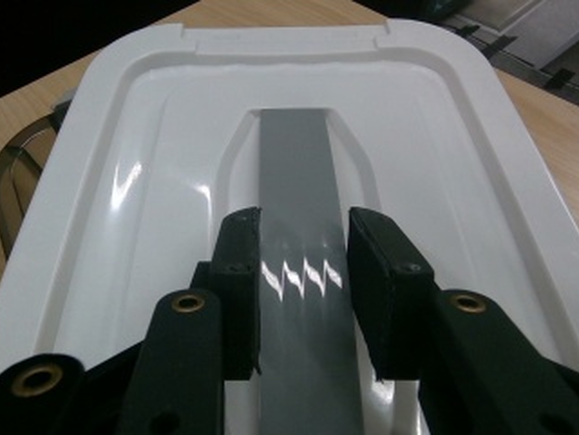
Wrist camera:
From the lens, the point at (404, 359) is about 7.9 cm away.
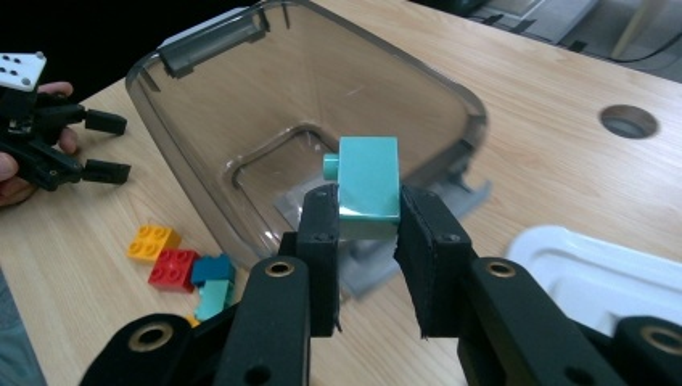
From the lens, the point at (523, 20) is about 164.3 cm away.
